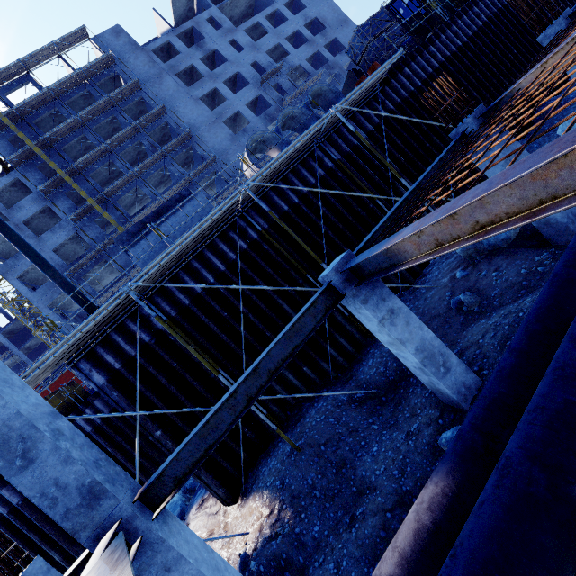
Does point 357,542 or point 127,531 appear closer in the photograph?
point 127,531

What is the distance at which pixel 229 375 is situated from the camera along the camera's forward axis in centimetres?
869

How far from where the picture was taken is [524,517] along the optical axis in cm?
232

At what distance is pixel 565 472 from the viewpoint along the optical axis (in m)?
2.40

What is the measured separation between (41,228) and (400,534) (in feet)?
138

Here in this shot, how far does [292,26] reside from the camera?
4059cm

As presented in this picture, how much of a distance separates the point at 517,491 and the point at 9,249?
142 feet

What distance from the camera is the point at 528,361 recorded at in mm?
4188

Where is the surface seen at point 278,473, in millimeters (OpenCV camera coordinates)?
(-231, 4547, 7047)

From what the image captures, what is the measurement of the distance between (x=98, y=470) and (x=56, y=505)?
1.70ft

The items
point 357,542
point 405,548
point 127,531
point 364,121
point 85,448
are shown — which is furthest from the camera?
point 364,121

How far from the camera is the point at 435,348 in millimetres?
5234

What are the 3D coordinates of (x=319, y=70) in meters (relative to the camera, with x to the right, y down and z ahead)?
(4.36, -30.49, 40.41)

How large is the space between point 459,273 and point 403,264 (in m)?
5.71

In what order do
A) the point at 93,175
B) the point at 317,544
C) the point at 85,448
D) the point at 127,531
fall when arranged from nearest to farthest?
the point at 127,531 < the point at 85,448 < the point at 317,544 < the point at 93,175

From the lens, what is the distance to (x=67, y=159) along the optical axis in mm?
30984

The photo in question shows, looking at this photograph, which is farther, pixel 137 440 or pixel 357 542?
pixel 137 440

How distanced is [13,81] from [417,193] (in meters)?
45.3

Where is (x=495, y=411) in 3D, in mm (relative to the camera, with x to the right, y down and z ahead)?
(2859, 1705, 3969)

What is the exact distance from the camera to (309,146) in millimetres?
10492

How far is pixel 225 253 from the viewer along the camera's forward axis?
9172 millimetres

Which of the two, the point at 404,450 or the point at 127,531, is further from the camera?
the point at 404,450

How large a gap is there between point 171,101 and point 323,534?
42.5 metres
